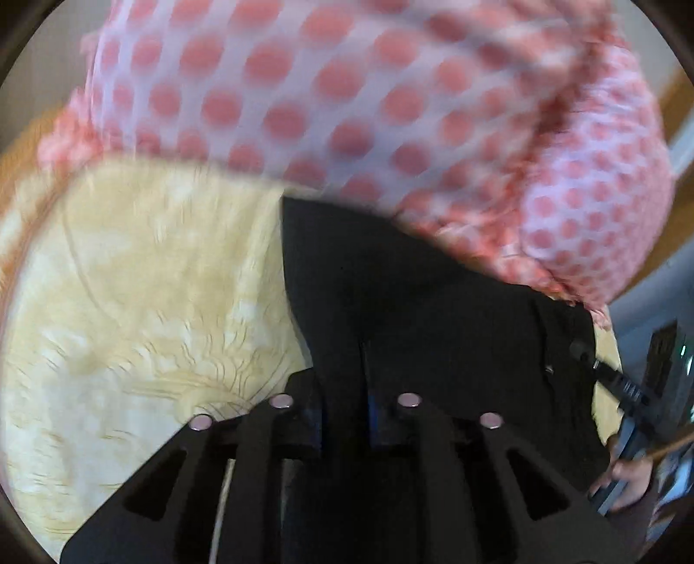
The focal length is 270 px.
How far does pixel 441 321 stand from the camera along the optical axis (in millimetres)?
131

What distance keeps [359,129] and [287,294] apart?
0.111 meters

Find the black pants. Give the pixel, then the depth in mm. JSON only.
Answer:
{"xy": [434, 313], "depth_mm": 131}

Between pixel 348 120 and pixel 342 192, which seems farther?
pixel 342 192

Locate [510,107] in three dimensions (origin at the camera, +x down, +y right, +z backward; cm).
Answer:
(-14.1, 13.2, -15.0)

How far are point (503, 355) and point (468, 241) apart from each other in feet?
0.352

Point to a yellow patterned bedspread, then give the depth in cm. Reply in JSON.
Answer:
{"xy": [130, 282], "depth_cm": 10.6}

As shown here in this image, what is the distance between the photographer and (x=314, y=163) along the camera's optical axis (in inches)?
6.54

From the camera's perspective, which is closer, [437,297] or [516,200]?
[437,297]

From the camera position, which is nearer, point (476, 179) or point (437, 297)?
point (437, 297)

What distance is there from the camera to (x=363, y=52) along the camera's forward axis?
4.51 inches

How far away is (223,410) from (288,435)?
4.8 centimetres

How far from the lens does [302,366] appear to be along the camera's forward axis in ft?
0.413

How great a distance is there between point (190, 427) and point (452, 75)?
0.226m

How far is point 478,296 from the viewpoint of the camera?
154mm

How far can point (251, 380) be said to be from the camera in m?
0.112

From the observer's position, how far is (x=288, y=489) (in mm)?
68

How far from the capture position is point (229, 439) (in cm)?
6.4

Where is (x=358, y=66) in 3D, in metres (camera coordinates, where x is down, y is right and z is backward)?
(-0.129, 0.007, -0.121)
